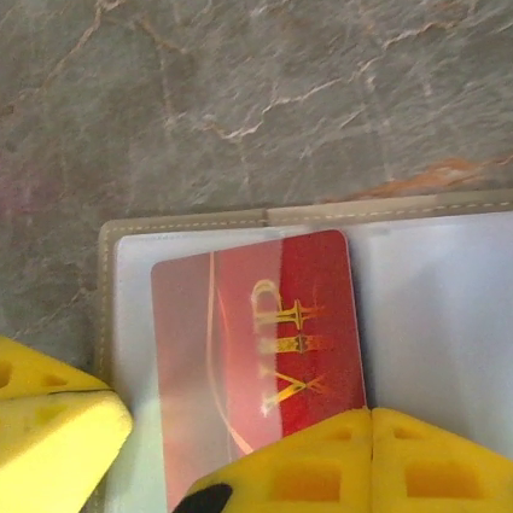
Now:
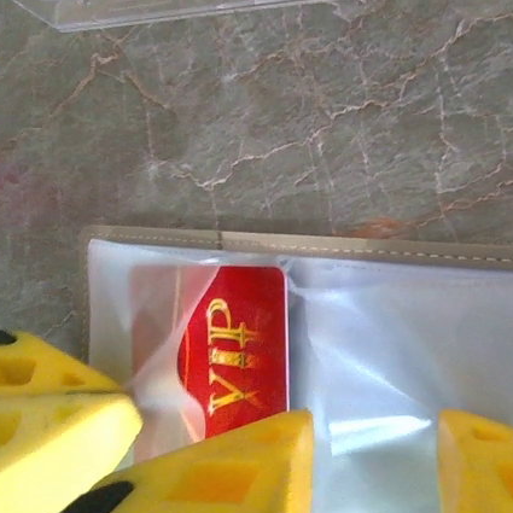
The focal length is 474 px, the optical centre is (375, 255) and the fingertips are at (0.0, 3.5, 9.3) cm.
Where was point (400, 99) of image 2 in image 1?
[469, 17]
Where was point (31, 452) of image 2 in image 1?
[16, 455]
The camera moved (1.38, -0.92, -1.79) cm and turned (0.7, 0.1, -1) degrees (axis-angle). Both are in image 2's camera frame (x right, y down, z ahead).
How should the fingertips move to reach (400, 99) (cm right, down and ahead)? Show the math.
Same point in image 1: (469, 17)
Lens distortion: small
Without the rotation = (469, 17) rotated by (-0.7, -0.1, 1) degrees = (472, 26)
Disparity in y = 26 − 99 = -73 px
Pixels from centre = 26 − 255 = -229 px
Depth = (focal length × move down − pixels from centre × move ahead) ÷ disparity = (474 × (-0.92) − (-229) × (-1.79)) ÷ (-73) = (-436.08 − 409.91) ÷ (-73) = -845.99 ÷ (-73) = 11.6 cm
Right of the camera = (x − centre x) × depth ÷ focal length = (400 − 375) × 11.6 ÷ 474 = 0.6 cm
Down from the camera = (y − centre y) × depth ÷ focal length = (99 − 255) × 11.6 ÷ 474 = -3.8 cm
From the fingertips = (right, down, depth) − fingertips = (0.6, -3.8, 11.6) − (0.0, 3.5, 9.3) = (0.6, -7.3, 2.3) cm
Would closing now pinch that exact spot? no
